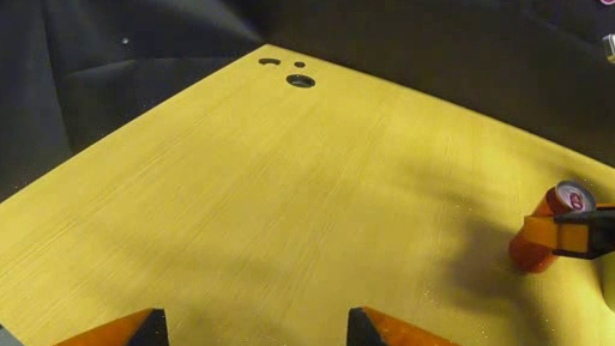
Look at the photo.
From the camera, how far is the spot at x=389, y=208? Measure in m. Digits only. 0.454
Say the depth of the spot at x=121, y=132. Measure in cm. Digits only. 47.1
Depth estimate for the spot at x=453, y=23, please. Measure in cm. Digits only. 57.7
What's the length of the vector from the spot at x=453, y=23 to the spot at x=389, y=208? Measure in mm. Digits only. 387
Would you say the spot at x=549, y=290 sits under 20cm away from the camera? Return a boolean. false
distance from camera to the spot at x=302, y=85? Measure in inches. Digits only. 27.0
